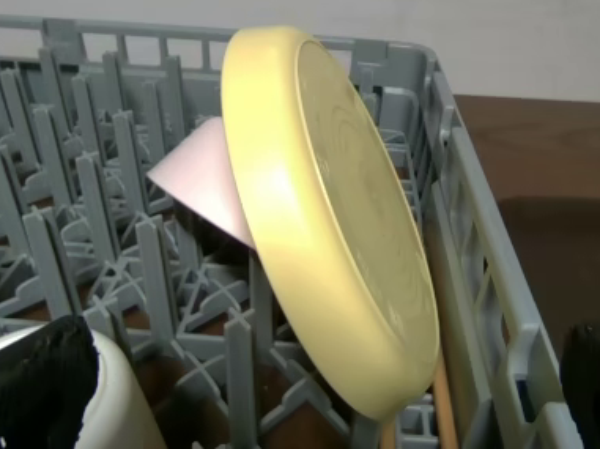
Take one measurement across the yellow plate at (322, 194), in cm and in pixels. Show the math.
Physical size ≈ 15.1 cm
Opposite edges: (258, 29), (399, 407)
Size in pixels = sqrt((399 - 258)^2 + (407 - 29)^2) = 403 px
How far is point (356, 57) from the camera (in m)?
0.462
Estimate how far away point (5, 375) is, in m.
0.071
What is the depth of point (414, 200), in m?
0.395
